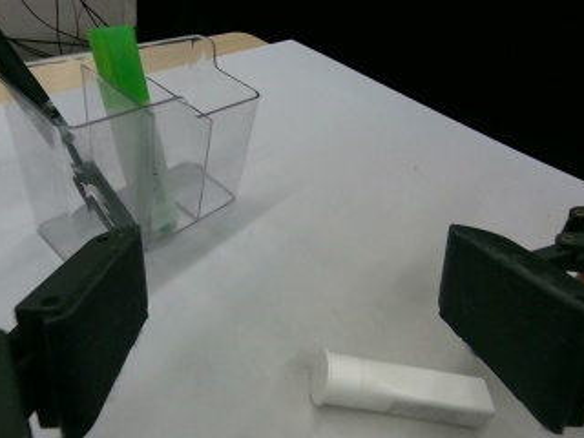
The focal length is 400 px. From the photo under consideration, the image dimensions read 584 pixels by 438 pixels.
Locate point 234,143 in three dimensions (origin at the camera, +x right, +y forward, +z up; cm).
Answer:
(-3.7, 25.0, 4.8)

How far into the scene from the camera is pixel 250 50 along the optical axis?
53.2 centimetres

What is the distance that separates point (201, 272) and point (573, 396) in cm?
20.0

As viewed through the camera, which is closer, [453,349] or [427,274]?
[453,349]

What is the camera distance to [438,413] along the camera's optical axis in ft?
0.650

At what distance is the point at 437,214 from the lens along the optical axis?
35.0cm

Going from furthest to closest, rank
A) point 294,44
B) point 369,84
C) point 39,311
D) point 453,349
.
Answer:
point 294,44 > point 369,84 > point 453,349 > point 39,311

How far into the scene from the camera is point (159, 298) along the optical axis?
0.220m

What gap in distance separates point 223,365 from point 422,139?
13.69 inches

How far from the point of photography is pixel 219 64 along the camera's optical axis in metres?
0.473

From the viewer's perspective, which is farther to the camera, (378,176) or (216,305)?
(378,176)

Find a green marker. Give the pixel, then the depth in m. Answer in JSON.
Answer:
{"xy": [126, 101], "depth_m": 0.187}

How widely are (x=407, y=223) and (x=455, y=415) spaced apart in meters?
0.161

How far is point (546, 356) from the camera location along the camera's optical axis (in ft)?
0.242

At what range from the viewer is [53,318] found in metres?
0.059

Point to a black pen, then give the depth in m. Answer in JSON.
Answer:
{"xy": [13, 62], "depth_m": 0.164}

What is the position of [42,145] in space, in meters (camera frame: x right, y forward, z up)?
(-0.111, 0.167, 0.033)

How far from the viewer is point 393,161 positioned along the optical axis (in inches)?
15.72
